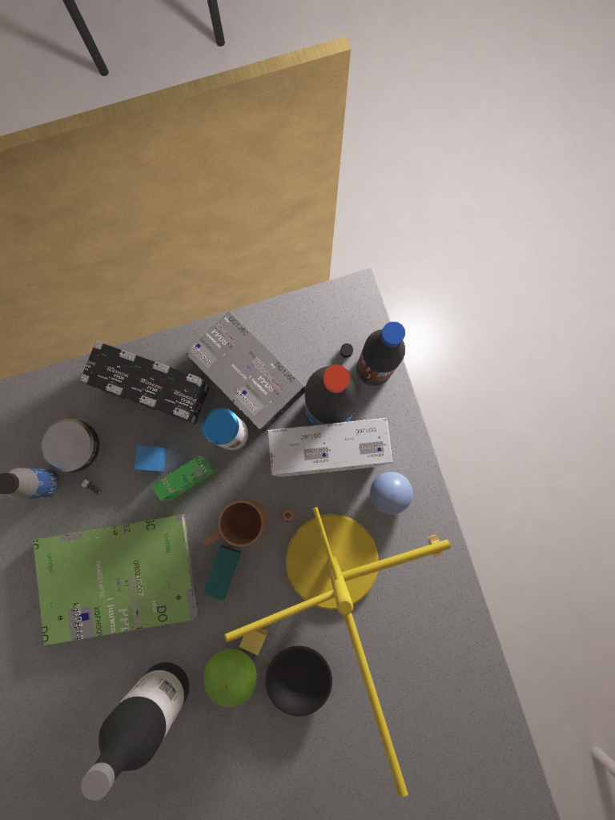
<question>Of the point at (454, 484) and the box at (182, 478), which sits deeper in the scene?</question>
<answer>the point at (454, 484)</answer>
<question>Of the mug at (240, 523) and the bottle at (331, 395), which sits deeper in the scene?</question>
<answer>the mug</answer>
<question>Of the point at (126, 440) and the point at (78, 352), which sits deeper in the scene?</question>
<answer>the point at (78, 352)</answer>
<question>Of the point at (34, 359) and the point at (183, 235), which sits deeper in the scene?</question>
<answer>the point at (34, 359)</answer>
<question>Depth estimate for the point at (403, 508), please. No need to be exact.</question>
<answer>approximately 900 mm</answer>
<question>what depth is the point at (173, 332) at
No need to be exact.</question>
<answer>approximately 990 mm</answer>
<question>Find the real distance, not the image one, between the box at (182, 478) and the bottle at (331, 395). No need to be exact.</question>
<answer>approximately 303 mm</answer>
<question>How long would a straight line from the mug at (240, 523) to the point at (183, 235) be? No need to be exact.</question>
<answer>approximately 569 mm</answer>
